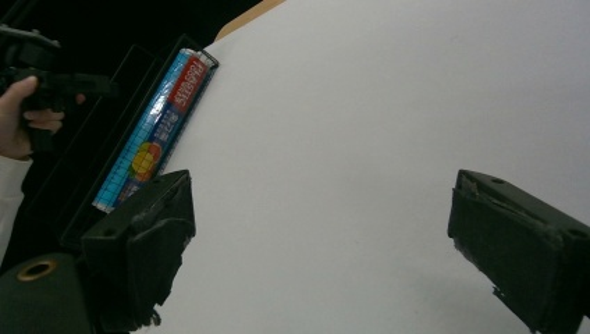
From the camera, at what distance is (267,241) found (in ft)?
0.836

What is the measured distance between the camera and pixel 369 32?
0.292 metres

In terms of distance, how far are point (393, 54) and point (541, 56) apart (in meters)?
0.106

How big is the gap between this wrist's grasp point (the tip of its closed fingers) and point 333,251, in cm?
10.9

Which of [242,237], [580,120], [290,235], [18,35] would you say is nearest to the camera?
[580,120]

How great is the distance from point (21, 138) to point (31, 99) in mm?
59

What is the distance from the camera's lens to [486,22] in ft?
0.686

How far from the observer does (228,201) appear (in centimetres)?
32.1

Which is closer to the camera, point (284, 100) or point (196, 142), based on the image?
point (284, 100)

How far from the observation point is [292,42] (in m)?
0.389

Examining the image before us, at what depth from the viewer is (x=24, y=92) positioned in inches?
15.23

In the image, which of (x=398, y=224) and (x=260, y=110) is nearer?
(x=398, y=224)

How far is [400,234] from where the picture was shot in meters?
0.181

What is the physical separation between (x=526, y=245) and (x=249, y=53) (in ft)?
1.515

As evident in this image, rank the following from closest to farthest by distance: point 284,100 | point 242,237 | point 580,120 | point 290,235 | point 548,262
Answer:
1. point 548,262
2. point 580,120
3. point 290,235
4. point 242,237
5. point 284,100

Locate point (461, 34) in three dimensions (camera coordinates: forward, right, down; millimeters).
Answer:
(219, 122, -97)

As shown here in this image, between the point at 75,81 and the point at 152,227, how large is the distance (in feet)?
1.435

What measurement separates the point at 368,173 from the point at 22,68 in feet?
1.523

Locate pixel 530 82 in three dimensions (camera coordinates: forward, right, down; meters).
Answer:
(0.170, 0.134, -0.048)

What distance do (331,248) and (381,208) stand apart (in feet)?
0.146

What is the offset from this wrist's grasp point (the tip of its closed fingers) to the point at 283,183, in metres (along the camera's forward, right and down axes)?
(0.163, -0.019, 0.008)

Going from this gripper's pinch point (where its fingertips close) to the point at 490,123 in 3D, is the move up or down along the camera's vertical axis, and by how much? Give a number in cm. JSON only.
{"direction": "up", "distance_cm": 3.2}

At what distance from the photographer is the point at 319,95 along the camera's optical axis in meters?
0.299

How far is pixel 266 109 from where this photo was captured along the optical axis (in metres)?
0.356

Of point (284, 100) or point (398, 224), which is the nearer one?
point (398, 224)

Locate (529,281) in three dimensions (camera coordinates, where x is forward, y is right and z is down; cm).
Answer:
(6.6, 5.2, 2.5)

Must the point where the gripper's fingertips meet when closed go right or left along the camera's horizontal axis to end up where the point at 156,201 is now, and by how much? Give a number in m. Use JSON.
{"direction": "left", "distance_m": 0.044}
